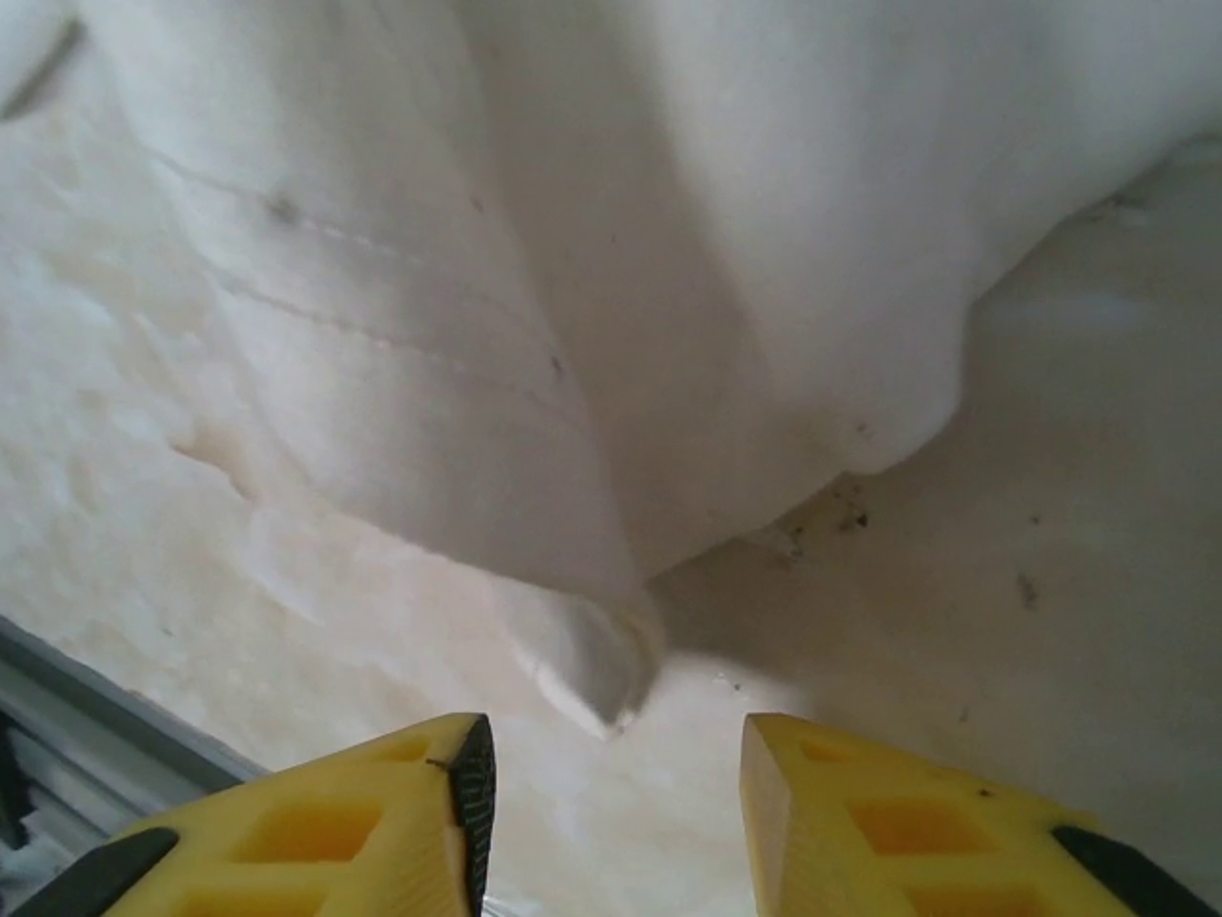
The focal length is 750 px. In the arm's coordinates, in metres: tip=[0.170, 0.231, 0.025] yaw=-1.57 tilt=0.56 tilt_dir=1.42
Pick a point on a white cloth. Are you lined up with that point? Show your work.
White cloth: pixel (583, 277)
Going straight down, the gripper lands at: (676, 679)
Error right in the image ≈ -0.013 m
Error up in the image ≈ 0.055 m
Image right, in the arm's axes = (cos(yaw), sin(yaw)) = (cos(-1.57), sin(-1.57)) = (0.001, -1.000)
Image up, in the arm's axes = (-sin(yaw), cos(yaw)) = (1.000, 0.001)
Move = error right × image right + error up × image up = -0.013 × (0.001, -1.000) + 0.055 × (1.000, 0.001) = (0.055, 0.013) m
Goal = tip + move = (0.170, 0.231) + (0.055, 0.013) = (0.225, 0.244) m
Length of the move = √(0.055² + 0.013²) = 0.057 m
Lined up (within 0.02 m)? 0.057 ≥ 0.02, so no
